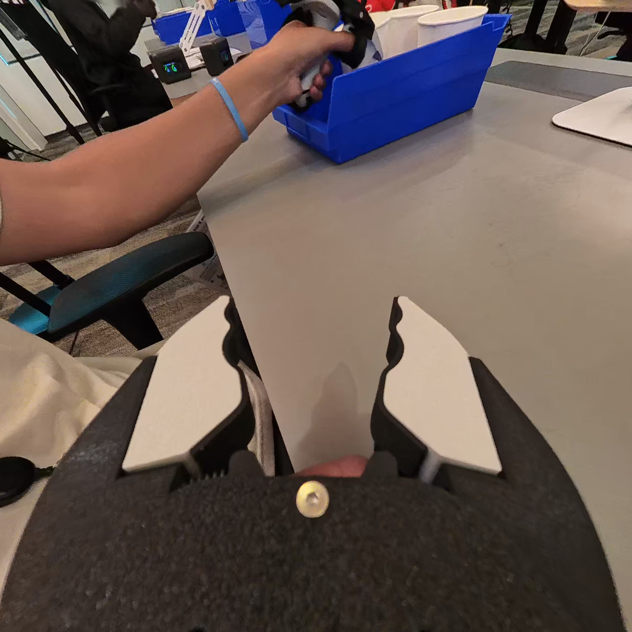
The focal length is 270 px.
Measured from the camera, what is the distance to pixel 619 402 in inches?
6.25

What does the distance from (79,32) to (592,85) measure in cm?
228.2

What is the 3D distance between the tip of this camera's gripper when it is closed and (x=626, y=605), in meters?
0.191

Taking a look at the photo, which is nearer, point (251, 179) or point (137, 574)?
point (137, 574)

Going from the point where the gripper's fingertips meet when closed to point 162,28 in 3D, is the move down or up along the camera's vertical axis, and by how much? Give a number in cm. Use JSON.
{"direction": "up", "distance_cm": 156.1}

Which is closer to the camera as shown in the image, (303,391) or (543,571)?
(543,571)

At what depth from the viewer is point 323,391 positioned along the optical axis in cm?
19.1

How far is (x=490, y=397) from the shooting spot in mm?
74

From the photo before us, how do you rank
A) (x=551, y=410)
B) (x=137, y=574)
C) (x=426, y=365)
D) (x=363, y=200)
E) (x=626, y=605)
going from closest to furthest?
(x=137, y=574) < (x=426, y=365) < (x=626, y=605) < (x=551, y=410) < (x=363, y=200)

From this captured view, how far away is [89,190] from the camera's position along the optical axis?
0.301 metres

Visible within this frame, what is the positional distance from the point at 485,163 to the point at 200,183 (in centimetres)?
37.0

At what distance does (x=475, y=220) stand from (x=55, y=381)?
439 mm

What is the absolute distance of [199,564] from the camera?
0.136 ft

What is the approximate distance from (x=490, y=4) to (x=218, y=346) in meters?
1.743

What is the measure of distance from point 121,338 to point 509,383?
149.5 cm

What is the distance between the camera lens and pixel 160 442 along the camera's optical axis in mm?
62

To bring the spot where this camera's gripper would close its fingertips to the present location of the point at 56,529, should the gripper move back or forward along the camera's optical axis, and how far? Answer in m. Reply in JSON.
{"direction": "back", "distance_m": 0.095}

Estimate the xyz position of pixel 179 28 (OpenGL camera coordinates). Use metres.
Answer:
(-0.755, 1.590, -1.467)

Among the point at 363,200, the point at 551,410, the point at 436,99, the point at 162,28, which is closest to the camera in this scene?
the point at 551,410

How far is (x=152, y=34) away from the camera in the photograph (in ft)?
11.200

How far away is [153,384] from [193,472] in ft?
0.095

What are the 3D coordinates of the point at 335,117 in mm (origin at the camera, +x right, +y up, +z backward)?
(25, 253, -338)

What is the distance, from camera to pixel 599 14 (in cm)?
168.4

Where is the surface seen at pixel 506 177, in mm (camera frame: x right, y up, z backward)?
(224, 163, -312)

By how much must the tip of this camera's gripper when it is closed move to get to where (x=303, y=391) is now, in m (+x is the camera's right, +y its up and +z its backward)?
(-0.008, -0.065, -0.050)

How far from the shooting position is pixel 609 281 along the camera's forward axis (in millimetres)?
209

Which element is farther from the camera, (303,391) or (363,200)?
(363,200)
